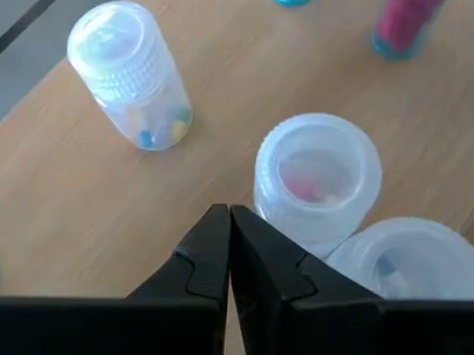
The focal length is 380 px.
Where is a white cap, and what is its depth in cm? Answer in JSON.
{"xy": [118, 49], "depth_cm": 12.5}
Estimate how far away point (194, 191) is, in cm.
16.1
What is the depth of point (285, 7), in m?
0.188
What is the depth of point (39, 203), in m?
0.172
